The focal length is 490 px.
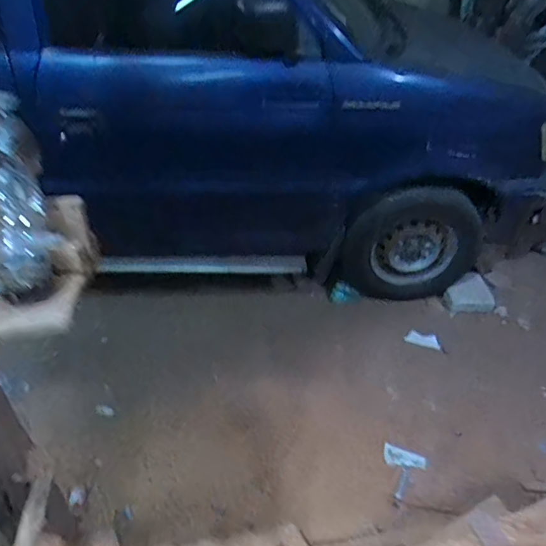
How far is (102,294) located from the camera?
86.98 inches

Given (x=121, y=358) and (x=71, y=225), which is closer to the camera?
(x=71, y=225)

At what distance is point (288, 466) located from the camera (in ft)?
5.878

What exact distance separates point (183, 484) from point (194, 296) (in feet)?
2.791

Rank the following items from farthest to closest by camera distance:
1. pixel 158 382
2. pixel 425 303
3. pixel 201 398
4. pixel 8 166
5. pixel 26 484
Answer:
1. pixel 425 303
2. pixel 158 382
3. pixel 201 398
4. pixel 26 484
5. pixel 8 166

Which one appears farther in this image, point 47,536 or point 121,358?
point 121,358

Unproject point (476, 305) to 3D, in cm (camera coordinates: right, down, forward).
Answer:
(100.5, 16.1, 245.8)

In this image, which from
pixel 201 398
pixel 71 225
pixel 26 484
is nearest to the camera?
pixel 71 225

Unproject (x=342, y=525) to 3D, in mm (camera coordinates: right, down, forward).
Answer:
(240, 865, 1720)

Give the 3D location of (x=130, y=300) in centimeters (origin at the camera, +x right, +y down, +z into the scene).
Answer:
(-65.1, 12.6, 226.8)

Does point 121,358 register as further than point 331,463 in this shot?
Yes

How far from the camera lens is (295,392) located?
6.366 ft

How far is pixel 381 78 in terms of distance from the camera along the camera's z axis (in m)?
1.806

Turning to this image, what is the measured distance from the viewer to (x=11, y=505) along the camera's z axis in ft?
3.428

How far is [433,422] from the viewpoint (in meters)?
1.958

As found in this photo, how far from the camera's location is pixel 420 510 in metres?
1.720

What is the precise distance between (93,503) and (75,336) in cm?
71.2

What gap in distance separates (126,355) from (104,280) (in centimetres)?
35.5

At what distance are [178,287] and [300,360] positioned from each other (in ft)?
2.196

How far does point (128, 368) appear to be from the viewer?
83.74 inches

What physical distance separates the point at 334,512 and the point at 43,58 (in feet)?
6.102

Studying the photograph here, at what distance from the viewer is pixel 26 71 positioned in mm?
1711

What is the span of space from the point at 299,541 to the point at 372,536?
0.663 feet
